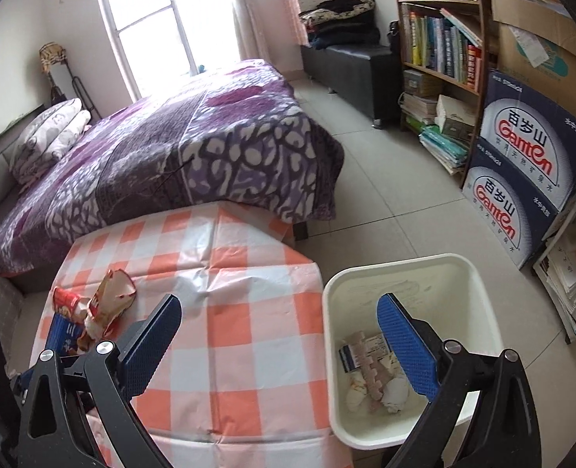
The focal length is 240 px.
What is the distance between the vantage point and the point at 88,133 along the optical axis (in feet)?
4.144

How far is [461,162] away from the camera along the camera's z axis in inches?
25.69

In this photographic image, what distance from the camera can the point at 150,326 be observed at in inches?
3.11

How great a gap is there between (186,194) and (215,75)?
1.018 meters

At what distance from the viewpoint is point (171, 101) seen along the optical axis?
85.4 centimetres

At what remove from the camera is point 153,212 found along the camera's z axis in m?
0.490

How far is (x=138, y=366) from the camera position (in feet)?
0.209

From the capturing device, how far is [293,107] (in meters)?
0.498

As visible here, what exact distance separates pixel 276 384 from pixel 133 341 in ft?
0.660

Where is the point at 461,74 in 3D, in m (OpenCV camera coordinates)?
(0.593, -0.532, 0.521)

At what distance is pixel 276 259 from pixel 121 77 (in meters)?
2.690

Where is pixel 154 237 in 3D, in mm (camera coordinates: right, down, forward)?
(-251, 7, 405)

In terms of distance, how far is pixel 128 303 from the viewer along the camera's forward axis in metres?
0.303

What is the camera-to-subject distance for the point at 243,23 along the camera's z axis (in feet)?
4.944

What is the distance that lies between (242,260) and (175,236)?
142mm

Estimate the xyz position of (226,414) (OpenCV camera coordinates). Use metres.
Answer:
(-0.065, 0.197, 0.204)

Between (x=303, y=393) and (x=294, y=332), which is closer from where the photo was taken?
(x=303, y=393)

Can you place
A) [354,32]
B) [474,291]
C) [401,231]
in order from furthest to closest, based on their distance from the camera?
[354,32], [401,231], [474,291]

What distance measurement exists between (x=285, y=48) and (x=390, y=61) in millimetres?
1514

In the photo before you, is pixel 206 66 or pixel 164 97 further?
pixel 206 66

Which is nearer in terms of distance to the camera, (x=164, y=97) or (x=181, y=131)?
(x=181, y=131)

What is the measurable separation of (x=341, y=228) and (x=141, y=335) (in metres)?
0.662

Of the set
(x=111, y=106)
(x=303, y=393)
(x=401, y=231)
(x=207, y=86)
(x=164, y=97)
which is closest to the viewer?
(x=303, y=393)
